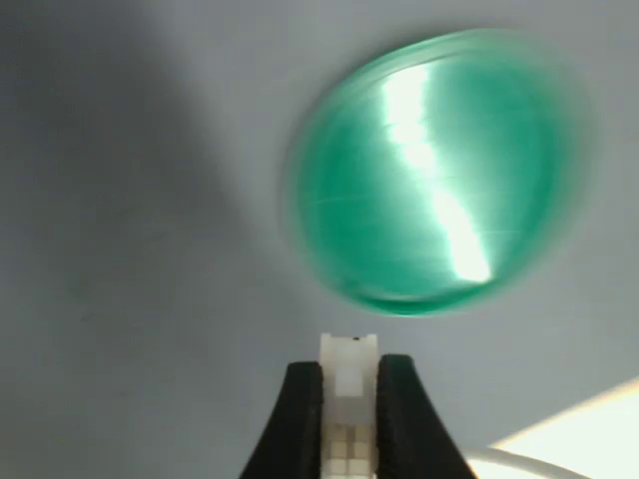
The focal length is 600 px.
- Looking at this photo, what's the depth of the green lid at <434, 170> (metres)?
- 0.201m.
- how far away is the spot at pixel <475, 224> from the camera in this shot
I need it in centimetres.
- 21.1cm.
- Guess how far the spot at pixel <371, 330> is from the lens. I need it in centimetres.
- 22.3cm.
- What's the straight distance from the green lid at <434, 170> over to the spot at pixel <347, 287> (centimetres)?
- 5.0cm.
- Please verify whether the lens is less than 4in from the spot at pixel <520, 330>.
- No.
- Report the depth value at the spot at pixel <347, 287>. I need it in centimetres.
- 21.2cm.
